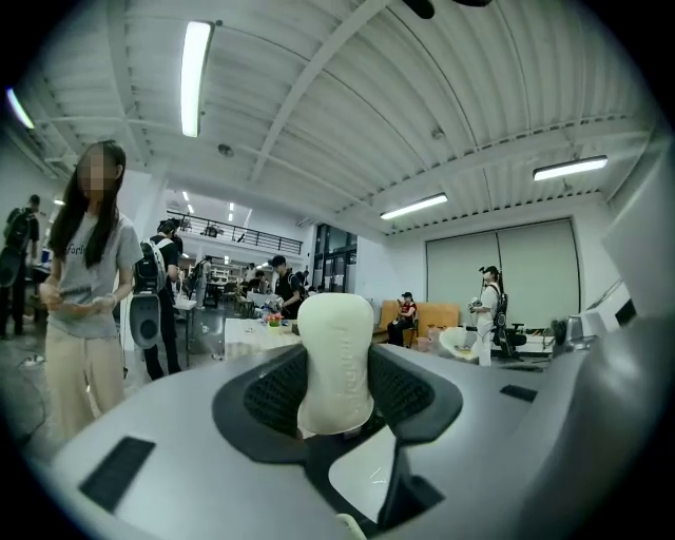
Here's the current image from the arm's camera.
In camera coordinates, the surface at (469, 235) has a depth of 323 centimetres.
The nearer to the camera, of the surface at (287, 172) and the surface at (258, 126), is the surface at (258, 126).
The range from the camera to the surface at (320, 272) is 564 centimetres.
